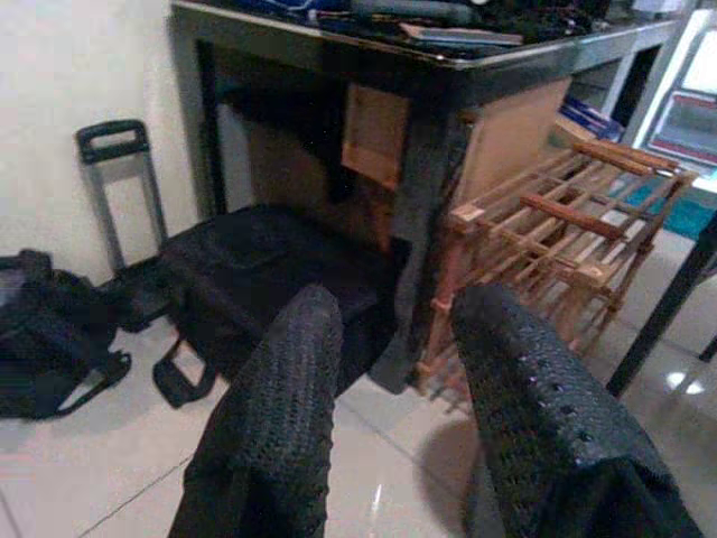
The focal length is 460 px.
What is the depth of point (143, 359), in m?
1.027
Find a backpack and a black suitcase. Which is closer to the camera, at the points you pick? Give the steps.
Backpack: at (46, 305), depth ≈ 80.1 cm
Black suitcase: at (235, 268), depth ≈ 94.9 cm
Depths: 80.1 < 94.9
Closer: backpack
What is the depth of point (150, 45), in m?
0.994
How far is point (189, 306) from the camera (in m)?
0.943
